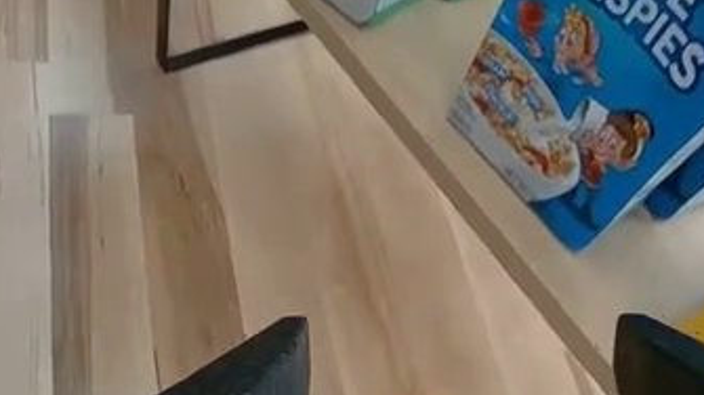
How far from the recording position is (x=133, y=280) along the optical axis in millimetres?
352

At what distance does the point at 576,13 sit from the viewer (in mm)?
200

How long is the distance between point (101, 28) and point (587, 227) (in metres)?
0.34

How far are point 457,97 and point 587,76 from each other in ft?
0.19

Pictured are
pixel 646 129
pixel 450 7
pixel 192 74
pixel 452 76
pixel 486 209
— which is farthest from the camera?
pixel 192 74

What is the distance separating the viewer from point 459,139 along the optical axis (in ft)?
0.84

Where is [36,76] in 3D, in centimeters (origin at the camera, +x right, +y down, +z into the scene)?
(-18.1, -7.0, 41.3)

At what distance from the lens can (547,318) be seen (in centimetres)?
22.9

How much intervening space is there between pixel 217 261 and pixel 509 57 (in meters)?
0.21

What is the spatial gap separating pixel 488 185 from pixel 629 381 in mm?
154

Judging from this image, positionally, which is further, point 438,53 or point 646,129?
point 438,53

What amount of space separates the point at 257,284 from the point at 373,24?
0.16 metres

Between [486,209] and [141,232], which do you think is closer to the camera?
[486,209]

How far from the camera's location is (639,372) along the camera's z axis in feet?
0.30

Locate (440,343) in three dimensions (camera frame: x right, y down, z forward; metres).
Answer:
(0.049, 0.081, 0.372)

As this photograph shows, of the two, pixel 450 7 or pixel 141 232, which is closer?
pixel 450 7

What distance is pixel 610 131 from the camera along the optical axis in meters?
0.20

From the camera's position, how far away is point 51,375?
317mm

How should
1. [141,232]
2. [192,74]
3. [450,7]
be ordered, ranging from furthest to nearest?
[192,74] > [141,232] > [450,7]

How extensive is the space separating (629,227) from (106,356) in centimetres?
24.1

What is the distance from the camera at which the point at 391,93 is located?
262mm

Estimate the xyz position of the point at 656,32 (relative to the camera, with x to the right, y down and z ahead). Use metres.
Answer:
(0.084, -0.045, 0.182)

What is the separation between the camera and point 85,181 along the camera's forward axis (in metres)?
0.38
